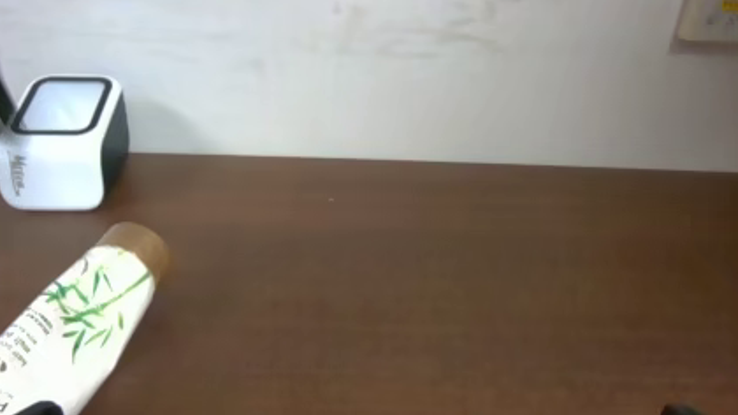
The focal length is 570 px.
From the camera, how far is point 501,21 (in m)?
0.570

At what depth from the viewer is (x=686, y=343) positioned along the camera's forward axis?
0.383m

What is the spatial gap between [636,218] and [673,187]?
0.344 ft

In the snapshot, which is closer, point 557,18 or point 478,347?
point 478,347

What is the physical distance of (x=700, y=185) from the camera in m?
0.618

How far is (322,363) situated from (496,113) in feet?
1.214

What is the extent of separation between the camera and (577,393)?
33.6 cm

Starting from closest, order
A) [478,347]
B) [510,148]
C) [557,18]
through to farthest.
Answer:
[478,347] → [557,18] → [510,148]

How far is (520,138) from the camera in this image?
62.8 centimetres

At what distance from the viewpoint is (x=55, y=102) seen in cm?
51.3

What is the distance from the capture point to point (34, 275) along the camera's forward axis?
1.342 ft

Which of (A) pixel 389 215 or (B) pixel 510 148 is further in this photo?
(B) pixel 510 148

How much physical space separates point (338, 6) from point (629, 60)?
301 mm

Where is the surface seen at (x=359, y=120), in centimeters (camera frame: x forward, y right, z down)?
(61.4, -1.1, -9.3)

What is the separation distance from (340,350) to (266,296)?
7.6 cm

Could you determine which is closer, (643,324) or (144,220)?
(643,324)

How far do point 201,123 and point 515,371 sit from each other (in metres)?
0.421

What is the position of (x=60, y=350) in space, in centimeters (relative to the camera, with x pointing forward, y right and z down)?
(28.6, -15.9, 7.4)

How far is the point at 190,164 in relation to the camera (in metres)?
0.599

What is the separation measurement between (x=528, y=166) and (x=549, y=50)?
4.91 inches

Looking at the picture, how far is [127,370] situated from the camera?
0.331 m

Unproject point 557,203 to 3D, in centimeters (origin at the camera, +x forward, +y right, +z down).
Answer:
(56.1, 18.4, -0.4)

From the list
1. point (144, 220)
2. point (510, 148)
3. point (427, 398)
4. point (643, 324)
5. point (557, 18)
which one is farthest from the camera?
point (510, 148)
